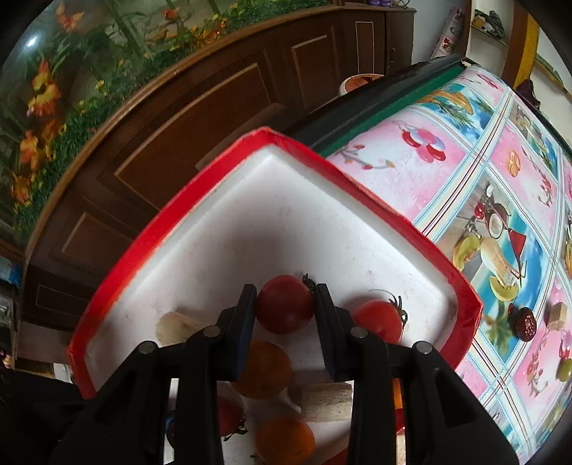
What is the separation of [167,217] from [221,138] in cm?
76.6

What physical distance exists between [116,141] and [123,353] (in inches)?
26.16

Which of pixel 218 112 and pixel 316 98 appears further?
pixel 316 98

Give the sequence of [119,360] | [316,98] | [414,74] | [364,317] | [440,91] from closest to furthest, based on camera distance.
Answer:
[364,317], [119,360], [440,91], [414,74], [316,98]

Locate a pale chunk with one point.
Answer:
(557,315)

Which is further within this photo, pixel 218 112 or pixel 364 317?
pixel 218 112

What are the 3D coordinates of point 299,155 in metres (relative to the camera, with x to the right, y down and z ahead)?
(0.011, -0.054, 0.141)

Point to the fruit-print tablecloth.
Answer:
[483, 200]

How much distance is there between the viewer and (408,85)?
19.4cm

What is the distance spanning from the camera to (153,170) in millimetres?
671

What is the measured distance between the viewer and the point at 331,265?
13.3 cm

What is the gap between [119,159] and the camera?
1.782 feet

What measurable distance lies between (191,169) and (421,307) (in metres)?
0.868

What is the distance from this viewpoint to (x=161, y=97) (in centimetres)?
51.0

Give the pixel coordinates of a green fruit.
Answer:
(565, 368)

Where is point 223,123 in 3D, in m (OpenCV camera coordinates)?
(-0.230, -0.431, 0.748)

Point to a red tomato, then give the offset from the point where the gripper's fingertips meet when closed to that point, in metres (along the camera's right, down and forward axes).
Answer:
(284, 307), offset (-0.001, -0.001, -0.023)

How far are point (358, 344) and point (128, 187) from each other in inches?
33.06

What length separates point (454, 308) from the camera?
0.339 feet

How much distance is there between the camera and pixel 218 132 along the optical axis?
76.1 centimetres

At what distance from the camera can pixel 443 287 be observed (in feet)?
0.358

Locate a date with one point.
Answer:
(525, 323)
